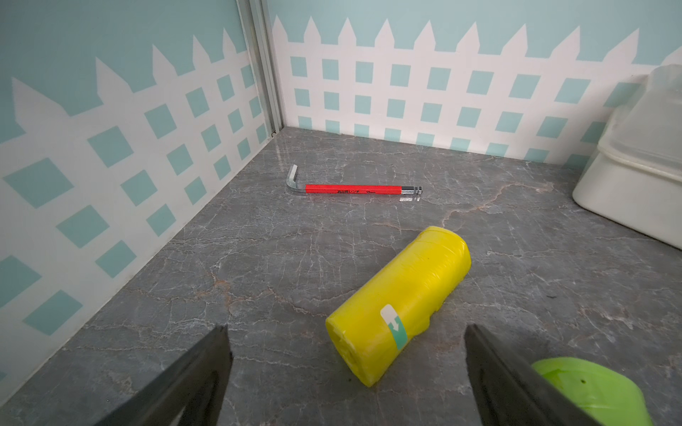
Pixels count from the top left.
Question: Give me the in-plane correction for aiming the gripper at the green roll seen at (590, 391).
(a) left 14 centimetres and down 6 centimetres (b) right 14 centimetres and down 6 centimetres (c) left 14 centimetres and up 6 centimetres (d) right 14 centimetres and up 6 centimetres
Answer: (b)

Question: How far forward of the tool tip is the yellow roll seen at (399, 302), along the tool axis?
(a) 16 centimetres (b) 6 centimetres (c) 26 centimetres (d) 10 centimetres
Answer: (b)

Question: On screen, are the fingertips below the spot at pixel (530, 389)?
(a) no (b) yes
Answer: (a)

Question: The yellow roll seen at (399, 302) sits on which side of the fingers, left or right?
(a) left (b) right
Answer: (b)

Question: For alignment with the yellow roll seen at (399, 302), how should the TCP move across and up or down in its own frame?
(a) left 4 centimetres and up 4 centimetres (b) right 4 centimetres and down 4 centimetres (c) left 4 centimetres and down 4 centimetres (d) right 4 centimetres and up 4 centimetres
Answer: (b)

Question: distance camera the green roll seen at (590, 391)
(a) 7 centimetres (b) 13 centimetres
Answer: (b)

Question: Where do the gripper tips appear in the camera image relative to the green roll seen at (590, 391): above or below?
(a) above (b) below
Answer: (a)

